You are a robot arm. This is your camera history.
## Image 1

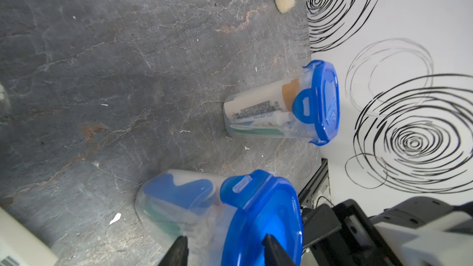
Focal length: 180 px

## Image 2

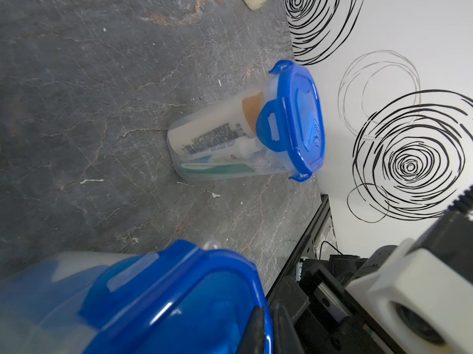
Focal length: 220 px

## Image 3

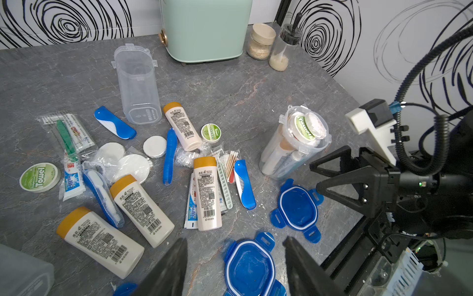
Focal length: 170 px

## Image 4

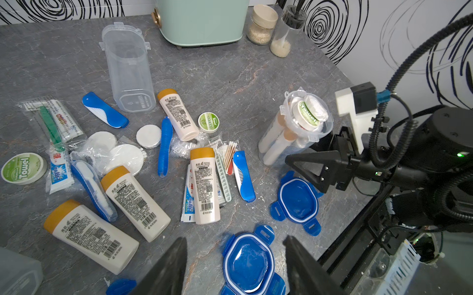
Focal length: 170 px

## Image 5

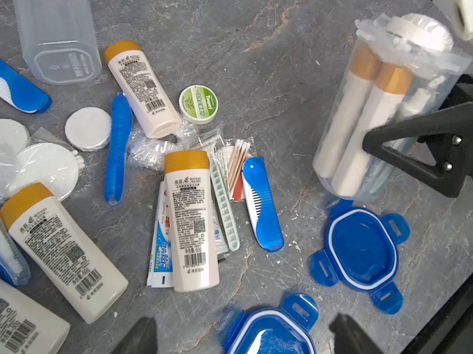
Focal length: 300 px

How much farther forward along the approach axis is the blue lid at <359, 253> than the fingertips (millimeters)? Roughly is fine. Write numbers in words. One hundred eighty-five millimetres
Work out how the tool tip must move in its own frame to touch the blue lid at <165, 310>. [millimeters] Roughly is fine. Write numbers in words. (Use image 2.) Left twenty-nine millimetres, up thirty millimetres and back twenty-one millimetres
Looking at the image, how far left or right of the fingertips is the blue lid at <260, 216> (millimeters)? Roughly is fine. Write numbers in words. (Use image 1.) Right nineteen millimetres
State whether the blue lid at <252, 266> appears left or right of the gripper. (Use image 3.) Right
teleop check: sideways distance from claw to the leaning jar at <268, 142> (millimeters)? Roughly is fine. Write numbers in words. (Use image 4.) Right sixty-four millimetres
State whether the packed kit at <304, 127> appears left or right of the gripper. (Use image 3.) Right
